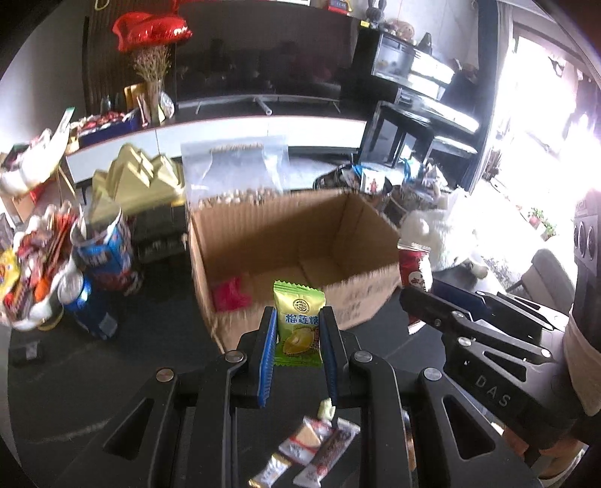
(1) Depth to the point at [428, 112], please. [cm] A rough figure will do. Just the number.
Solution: 123
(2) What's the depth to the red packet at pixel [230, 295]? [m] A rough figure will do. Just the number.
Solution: 0.30
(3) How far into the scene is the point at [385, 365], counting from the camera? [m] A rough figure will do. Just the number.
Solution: 0.07
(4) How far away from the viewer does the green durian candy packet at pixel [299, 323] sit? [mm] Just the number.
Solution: 118
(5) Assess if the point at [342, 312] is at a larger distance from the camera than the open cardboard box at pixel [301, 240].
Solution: Nope.
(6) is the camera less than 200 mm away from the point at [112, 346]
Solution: Nope.
